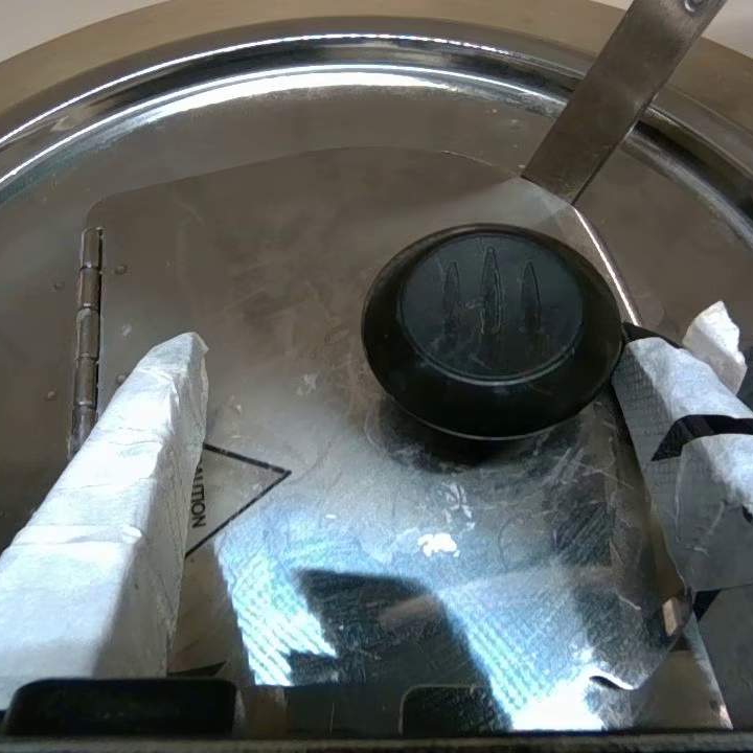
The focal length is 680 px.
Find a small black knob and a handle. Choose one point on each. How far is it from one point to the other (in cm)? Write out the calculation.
Small black knob: pixel (493, 331), depth: about 11.0 cm
Handle: pixel (615, 94), depth: about 13.7 cm
Gap in the image plane: about 5.9 cm
Depth gap = 13.7 - 11.0 = 2.7 cm
Straight-line distance = sqrt(gap in the image plane^2 + depth gap^2) = sqrt(5.9^2 + 2.7^2) = 6.5 cm
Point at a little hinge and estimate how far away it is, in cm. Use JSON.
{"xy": [87, 313], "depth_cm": 14.3}
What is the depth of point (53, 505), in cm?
8.2
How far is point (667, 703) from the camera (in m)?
0.095
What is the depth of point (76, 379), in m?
0.132
